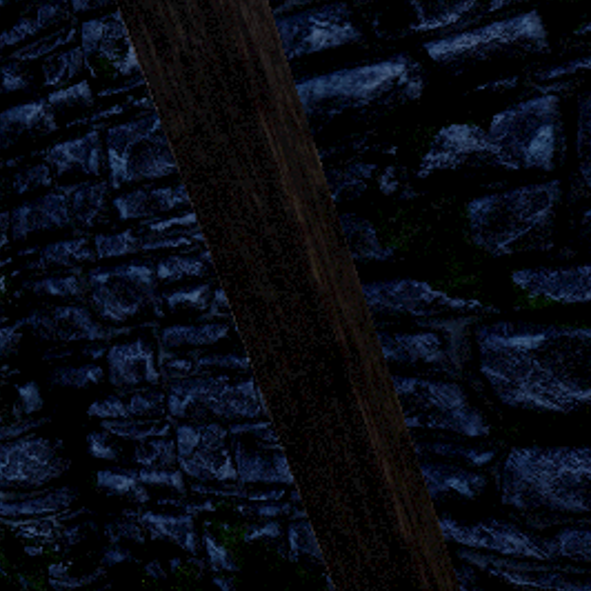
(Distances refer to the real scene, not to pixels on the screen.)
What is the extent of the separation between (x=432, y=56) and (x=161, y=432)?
11.3 feet

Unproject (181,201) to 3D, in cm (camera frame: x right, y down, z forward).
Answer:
(-81, -67, 492)

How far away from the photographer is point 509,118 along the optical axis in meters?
3.70

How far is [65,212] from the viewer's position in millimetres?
5459

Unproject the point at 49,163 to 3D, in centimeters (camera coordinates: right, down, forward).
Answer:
(-196, -105, 545)

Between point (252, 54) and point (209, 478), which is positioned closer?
point (252, 54)

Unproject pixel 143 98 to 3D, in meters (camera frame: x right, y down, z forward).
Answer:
(-1.09, -1.40, 4.85)

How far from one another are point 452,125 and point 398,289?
1.02 metres

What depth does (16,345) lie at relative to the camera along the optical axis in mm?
5911

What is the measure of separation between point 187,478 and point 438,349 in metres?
2.45

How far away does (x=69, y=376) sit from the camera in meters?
5.88

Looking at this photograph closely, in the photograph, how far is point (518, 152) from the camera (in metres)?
3.72

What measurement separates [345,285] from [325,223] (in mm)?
203

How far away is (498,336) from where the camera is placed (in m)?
4.01

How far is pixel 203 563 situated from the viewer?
5900 millimetres

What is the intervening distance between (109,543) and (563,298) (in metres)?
4.40

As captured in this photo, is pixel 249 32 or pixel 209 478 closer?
pixel 249 32

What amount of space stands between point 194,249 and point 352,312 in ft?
9.74

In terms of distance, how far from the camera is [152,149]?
4.93 m

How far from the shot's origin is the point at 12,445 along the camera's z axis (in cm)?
610
